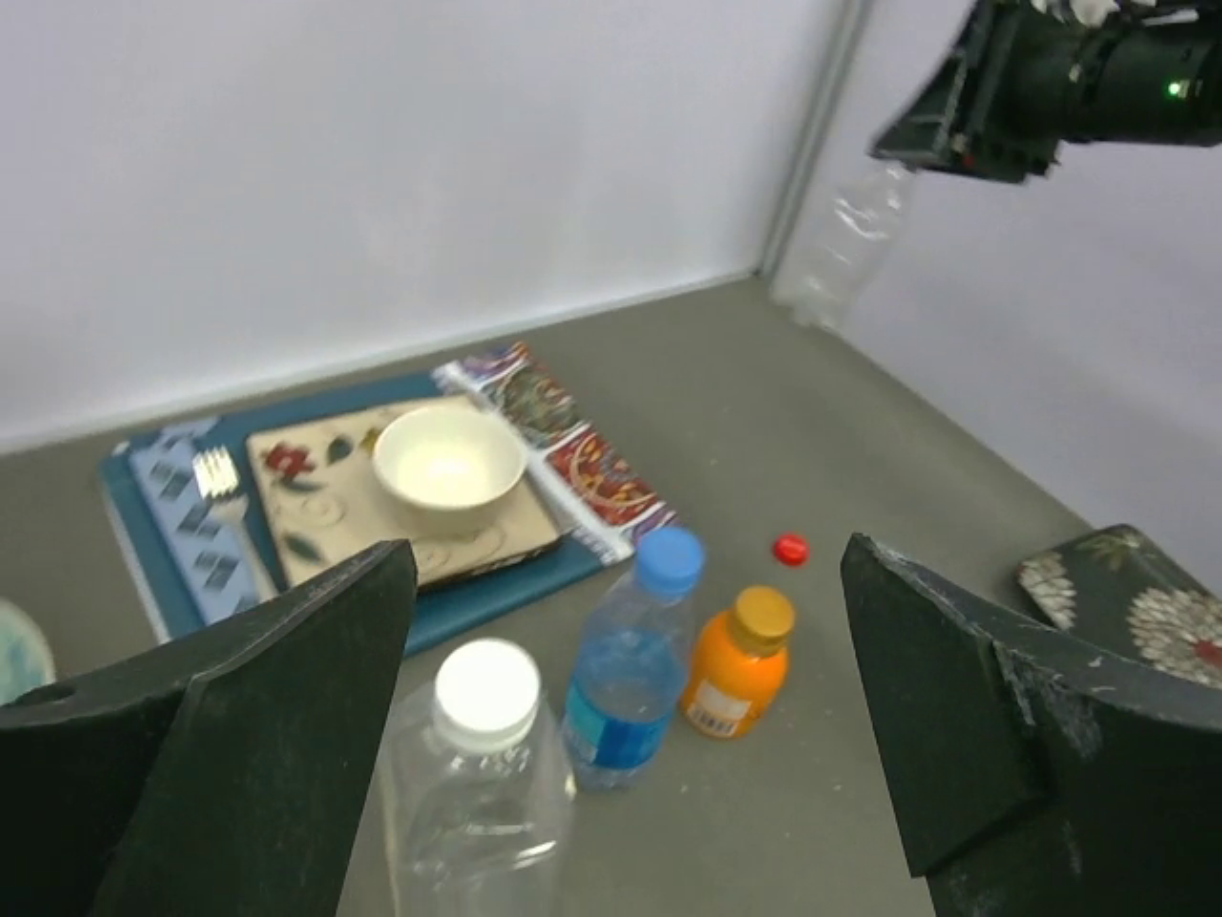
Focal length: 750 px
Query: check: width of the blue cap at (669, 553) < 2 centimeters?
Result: No.
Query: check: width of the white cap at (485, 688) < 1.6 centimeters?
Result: No.
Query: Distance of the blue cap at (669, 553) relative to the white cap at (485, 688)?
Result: Around 11 centimeters.
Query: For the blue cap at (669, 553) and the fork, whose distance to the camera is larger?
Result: the fork
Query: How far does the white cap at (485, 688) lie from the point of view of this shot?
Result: 28 centimeters or so.
